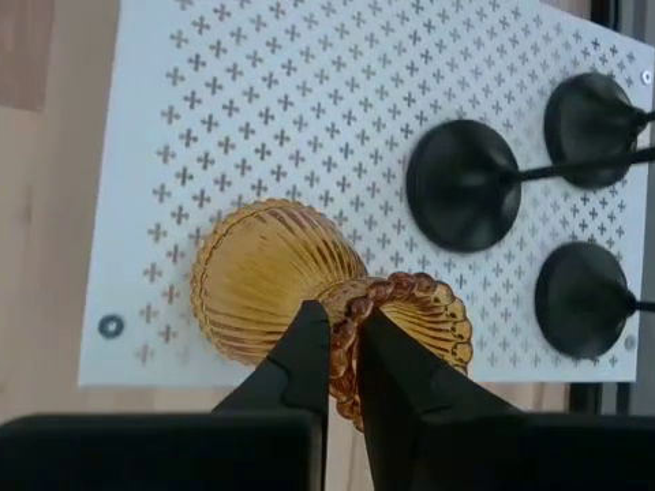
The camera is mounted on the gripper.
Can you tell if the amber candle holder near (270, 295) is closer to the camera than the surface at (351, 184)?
yes
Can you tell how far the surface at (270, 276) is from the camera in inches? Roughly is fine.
~6 inches
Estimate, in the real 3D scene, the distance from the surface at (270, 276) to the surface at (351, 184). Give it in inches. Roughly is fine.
~3 inches
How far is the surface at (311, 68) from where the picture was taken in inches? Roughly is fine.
~8 inches
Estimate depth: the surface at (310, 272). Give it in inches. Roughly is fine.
~6 inches
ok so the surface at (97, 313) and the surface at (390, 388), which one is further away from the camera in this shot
the surface at (97, 313)
